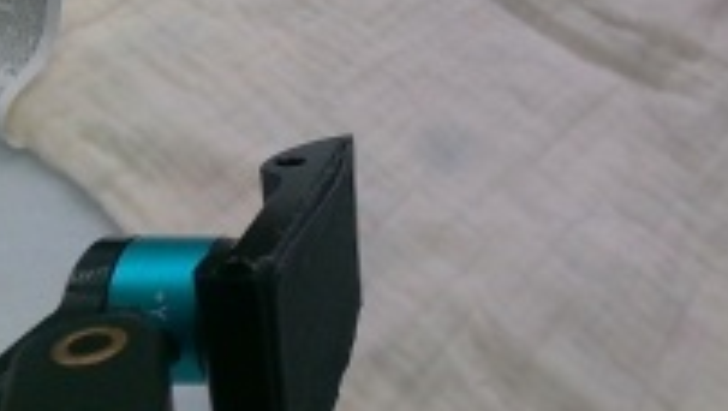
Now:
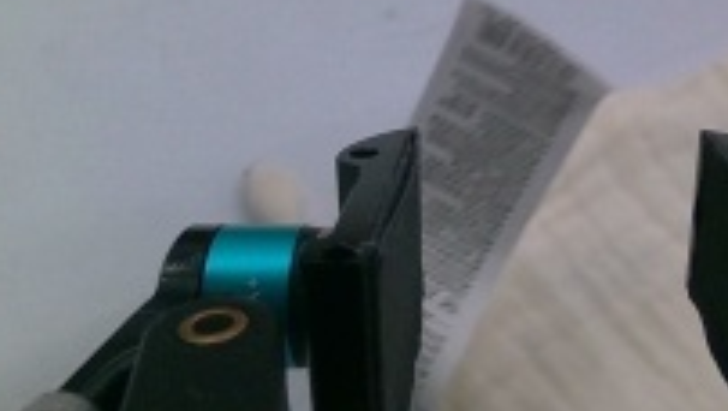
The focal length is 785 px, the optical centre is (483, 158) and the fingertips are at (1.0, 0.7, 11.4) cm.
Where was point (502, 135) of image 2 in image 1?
out of view
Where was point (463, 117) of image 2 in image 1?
out of view
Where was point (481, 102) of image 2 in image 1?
out of view
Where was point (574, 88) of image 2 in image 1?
out of view
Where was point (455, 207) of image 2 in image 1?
[10, 11]
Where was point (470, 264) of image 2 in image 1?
[29, 46]
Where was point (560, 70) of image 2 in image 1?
out of view
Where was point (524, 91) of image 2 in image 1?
out of view
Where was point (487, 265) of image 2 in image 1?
[42, 43]
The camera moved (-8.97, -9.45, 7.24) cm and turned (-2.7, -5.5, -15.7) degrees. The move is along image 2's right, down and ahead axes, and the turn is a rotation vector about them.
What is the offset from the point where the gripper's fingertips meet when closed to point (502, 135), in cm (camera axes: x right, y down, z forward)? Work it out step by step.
Same point in image 1: out of view, so can't triangulate
Estimated depth ~ 14.0 cm
Right of the camera = (x - centre x) * depth / focal length = (502 - 483) * 14.0 / 785 = 0.3 cm
Down from the camera = (y - centre y) * depth / focal length = (135 - 158) * 14.0 / 785 = -0.4 cm
From the fingertips = (right, down, depth) - fingertips = (0.3, -0.4, 14.0) - (1.0, 0.7, 11.4) = (-0.7, -1.1, 2.6) cm
Would closing now pinch that exact spot? no
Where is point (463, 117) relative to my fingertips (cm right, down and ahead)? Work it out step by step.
Same point in image 1: out of view, so can't triangulate
Estimated depth ~ 14.3 cm
Right of the camera = (x - centre x) * depth / focal length = (463 - 483) * 14.3 / 785 = -0.4 cm
Down from the camera = (y - centre y) * depth / focal length = (117 - 158) * 14.3 / 785 = -0.7 cm
From the fingertips = (right, down, depth) - fingertips = (-0.4, -0.7, 14.3) - (1.0, 0.7, 11.4) = (-1.4, -1.4, 2.9) cm
Would closing now pinch that exact spot? no
